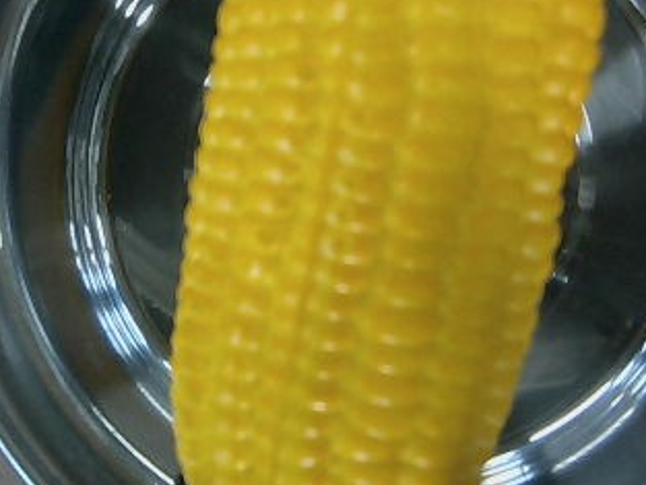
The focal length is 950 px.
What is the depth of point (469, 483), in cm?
12.8
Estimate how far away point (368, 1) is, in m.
0.114
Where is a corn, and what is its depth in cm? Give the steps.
Position in the image: (415, 13)
Opposite edges: (186, 215), (543, 285)
Apparent size = √((543 - 186)² + (285 - 215)²) = 364 px
True size ≈ 4.7 cm
Distance = focal length · true size / apparent size = 950 · 4.7 / 364 = 12.3 cm
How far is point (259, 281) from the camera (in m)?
0.121
